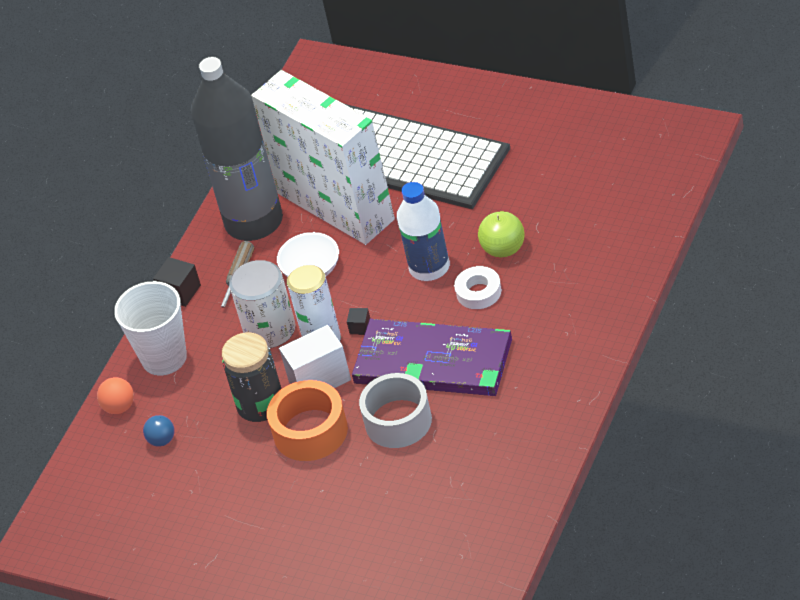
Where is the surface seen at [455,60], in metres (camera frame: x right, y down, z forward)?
(0.109, -0.471, 5.586)

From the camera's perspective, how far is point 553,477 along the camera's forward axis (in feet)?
12.288

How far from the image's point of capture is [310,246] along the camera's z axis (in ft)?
13.386

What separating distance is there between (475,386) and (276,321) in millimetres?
301

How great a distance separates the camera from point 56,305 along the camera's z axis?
5329 mm

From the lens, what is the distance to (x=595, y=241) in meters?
4.017

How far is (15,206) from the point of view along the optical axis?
5526 mm

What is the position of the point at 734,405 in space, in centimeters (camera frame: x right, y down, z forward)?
(57.8, 18.2, 491.5)

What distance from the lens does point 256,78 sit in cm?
566.4

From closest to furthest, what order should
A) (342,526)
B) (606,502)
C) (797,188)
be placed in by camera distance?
(342,526) → (606,502) → (797,188)

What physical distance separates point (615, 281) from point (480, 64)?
1.669m

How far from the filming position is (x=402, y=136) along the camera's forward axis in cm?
419.6

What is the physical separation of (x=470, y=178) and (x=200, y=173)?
147.6 cm

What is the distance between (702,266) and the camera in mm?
5142

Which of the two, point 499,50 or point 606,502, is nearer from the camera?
point 606,502

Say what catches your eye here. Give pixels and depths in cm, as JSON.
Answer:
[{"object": "ball", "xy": [115, 395], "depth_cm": 390.3}, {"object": "can", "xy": [312, 300], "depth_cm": 387.0}]

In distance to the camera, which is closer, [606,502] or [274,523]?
[274,523]

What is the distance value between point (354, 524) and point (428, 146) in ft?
2.246
